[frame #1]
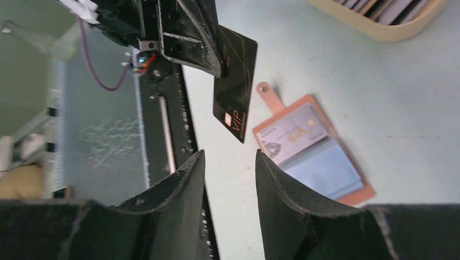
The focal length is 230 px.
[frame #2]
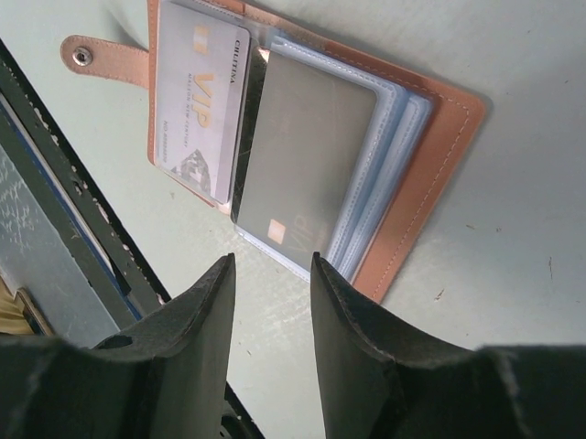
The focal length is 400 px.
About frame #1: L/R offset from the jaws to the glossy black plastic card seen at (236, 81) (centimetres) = right: 0.5
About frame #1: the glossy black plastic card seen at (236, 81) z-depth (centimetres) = 18.4
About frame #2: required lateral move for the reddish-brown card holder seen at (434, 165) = right
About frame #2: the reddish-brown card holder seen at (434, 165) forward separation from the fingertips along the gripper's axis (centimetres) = 1.9
